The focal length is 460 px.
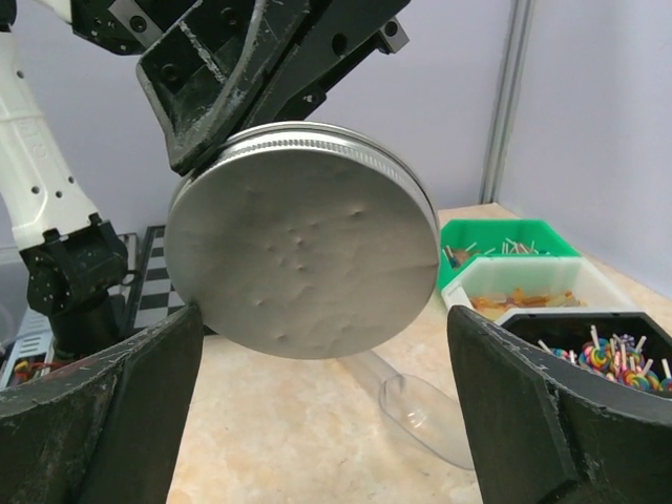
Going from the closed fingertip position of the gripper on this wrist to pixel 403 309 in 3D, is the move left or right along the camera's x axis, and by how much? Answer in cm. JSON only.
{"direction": "right", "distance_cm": 2.3}

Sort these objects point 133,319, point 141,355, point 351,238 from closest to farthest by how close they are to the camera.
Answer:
point 141,355
point 351,238
point 133,319

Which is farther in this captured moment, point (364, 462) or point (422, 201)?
point (364, 462)

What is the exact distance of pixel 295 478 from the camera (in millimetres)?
381

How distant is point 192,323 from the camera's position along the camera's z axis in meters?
0.135

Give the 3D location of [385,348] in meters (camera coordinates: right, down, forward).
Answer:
(0.059, 0.114, 0.536)

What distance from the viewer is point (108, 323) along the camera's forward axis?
0.498 metres

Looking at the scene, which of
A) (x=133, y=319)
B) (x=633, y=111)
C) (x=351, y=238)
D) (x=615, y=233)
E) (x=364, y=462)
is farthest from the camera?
(x=615, y=233)

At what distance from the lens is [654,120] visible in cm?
65.0

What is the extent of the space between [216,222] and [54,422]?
6.4 centimetres

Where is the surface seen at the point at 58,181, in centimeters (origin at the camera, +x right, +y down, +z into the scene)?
(-26.2, -6.7, 42.5)

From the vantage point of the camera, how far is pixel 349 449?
40.7 cm

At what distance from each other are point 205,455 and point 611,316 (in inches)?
16.65

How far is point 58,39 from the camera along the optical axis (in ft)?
2.053

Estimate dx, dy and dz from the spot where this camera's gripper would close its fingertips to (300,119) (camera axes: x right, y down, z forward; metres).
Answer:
(-0.011, -0.078, 0.044)

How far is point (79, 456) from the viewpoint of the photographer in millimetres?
76

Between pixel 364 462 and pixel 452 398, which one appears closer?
pixel 364 462

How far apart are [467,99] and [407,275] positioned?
2.809 ft

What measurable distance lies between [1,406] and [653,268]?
0.811 metres

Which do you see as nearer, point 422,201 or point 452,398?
point 422,201

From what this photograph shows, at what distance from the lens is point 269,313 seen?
5.35 inches

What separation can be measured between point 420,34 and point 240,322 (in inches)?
31.20

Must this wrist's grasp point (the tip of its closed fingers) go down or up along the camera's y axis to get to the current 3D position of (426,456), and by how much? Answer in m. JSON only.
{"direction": "down", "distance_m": 0.161}

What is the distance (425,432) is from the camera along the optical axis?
1.400ft

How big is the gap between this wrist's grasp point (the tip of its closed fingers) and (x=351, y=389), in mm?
348

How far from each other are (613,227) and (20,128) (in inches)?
31.89

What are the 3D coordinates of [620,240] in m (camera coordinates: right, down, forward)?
(0.459, -0.018, 0.728)
